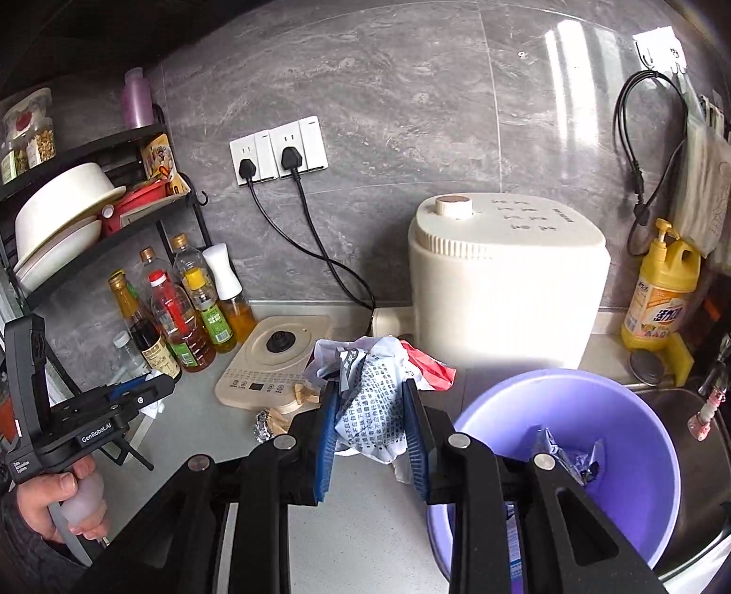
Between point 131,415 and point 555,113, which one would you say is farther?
point 555,113

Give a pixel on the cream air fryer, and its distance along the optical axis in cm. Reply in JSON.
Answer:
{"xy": [504, 283], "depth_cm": 20.0}

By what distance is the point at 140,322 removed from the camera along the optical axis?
41.7cm

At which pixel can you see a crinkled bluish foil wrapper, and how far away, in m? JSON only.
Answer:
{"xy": [573, 454], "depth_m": 0.189}

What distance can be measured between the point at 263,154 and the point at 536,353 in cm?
47.0

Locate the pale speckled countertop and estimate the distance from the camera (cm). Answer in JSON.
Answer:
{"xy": [358, 546], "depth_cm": 22.0}

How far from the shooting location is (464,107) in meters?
0.319

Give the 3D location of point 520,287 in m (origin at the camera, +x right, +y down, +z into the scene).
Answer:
(0.118, -0.008, 0.198)

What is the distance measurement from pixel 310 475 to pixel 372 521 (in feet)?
0.876

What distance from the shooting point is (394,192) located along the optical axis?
41.6 centimetres

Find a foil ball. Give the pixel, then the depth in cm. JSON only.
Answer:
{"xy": [264, 426], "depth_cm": 34.1}

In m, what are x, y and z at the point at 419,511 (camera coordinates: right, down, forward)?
(0.060, 0.234, 0.248)

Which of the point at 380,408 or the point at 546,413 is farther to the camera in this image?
the point at 546,413

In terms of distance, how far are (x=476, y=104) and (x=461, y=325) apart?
0.310 metres

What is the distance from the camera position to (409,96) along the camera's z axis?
330 millimetres

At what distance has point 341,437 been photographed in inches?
4.17

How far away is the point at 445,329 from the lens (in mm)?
246

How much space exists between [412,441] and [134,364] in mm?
609

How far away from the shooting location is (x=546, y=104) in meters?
0.277

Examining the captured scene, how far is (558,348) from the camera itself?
217 millimetres

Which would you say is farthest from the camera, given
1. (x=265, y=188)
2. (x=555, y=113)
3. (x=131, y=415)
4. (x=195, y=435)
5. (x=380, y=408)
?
(x=265, y=188)

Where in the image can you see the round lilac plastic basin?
(659,443)
